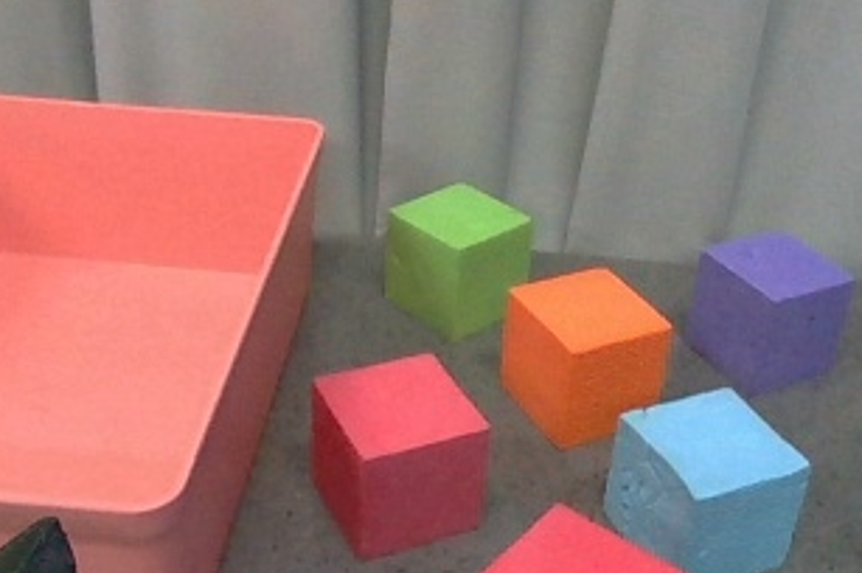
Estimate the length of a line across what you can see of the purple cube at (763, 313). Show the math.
Actual size ≈ 8.1 cm
Endpoints: (694, 296), (841, 333)
Size in the image = √((841 − 694)² + (333 − 296)²) = 152 px
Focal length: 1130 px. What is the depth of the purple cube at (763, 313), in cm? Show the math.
Depth = focal length × actual size ÷ size in the image = 1130 × 8.1 ÷ 152 = 60.2 cm
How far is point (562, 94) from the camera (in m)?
0.69
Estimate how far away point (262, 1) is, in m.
0.66
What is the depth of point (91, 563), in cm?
37.4
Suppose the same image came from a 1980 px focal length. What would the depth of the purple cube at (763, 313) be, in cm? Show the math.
Depth = focal length × actual size ÷ size in the image = 1980 × 8.1 ÷ 152 = 105.5 cm
